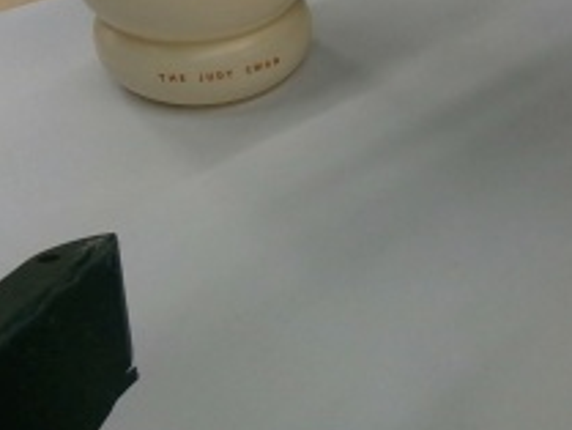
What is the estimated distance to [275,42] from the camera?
0.880 feet

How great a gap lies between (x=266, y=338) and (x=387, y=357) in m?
0.040

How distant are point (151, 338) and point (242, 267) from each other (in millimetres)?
40

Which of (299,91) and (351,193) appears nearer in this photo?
(351,193)

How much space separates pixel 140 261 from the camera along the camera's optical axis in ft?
0.739

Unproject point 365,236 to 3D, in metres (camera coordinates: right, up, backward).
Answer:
(0.031, -0.008, -0.226)

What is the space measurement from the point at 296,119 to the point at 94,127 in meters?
0.092

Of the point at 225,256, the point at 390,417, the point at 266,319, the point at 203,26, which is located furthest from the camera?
the point at 203,26

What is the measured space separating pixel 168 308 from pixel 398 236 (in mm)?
87

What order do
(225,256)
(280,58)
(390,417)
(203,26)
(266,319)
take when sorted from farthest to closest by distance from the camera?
(280,58) → (203,26) → (225,256) → (266,319) → (390,417)

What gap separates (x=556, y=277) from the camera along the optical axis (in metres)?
0.205

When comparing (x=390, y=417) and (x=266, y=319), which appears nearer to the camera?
(x=390, y=417)

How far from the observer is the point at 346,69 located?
0.304m

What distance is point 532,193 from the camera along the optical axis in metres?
0.235

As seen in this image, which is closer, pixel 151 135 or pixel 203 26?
pixel 203 26

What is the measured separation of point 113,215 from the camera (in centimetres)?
24.2

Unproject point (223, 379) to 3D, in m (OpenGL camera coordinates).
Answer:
(-0.019, -0.051, -0.189)

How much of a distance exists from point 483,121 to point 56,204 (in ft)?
0.615

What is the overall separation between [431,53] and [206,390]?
212 mm

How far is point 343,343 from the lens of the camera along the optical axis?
0.638 ft

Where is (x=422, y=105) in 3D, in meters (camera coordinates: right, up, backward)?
(0.066, 0.053, -0.280)

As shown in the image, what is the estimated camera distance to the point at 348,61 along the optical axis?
1.013 ft

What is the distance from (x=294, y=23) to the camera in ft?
0.903
